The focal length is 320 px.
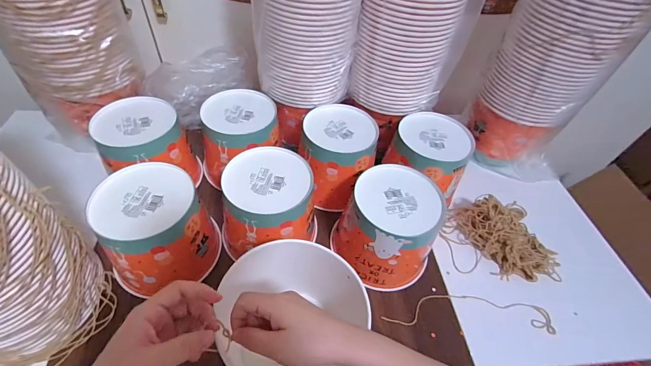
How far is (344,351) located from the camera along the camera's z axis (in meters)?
0.266

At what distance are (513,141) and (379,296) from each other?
410 millimetres

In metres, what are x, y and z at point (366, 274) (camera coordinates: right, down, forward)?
(0.063, 0.140, 0.488)

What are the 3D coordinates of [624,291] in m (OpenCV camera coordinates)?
(0.546, 0.199, 0.599)

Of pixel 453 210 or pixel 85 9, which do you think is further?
pixel 453 210

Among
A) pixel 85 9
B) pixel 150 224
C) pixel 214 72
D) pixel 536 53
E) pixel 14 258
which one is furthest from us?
pixel 214 72

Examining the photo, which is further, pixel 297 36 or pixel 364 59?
pixel 364 59

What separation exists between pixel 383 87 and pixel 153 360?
1.654ft

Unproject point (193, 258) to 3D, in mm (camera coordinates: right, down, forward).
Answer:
(-192, 110, 451)

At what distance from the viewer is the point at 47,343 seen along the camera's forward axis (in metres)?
0.383

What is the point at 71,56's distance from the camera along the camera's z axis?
1.595ft

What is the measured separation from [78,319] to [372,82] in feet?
1.872

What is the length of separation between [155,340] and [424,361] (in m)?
0.226

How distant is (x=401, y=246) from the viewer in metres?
0.425

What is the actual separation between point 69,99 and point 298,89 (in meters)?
0.403

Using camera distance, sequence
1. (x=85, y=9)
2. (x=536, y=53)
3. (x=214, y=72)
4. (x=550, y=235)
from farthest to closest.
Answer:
(x=550, y=235), (x=214, y=72), (x=536, y=53), (x=85, y=9)

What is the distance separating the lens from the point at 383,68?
0.542 m

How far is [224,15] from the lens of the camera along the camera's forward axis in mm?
613

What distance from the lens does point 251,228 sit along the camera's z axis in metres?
0.430

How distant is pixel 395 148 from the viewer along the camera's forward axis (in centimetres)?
56.8

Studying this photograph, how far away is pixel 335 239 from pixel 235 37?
446mm

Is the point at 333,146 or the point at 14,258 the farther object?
the point at 333,146

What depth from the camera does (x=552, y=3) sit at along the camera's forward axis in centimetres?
48.6
